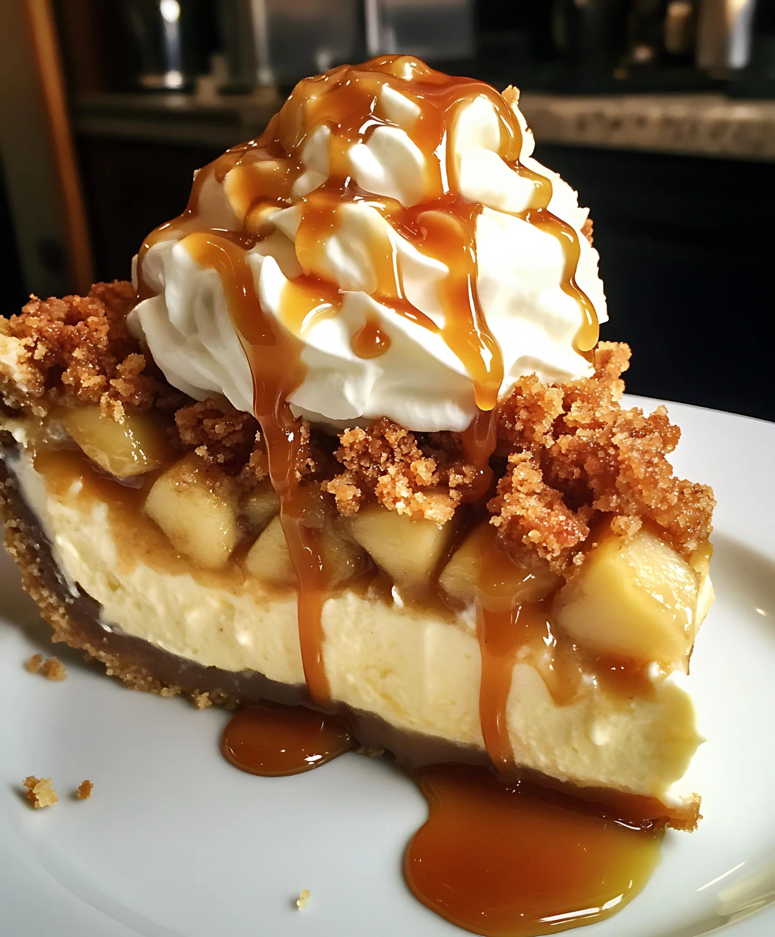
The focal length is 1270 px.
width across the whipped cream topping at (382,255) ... 6.5 cm.
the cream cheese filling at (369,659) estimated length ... 11.3 cm.
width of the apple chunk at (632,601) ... 2.0 cm.
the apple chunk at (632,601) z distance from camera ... 17.1 cm.
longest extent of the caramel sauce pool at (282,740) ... 2.1 cm.
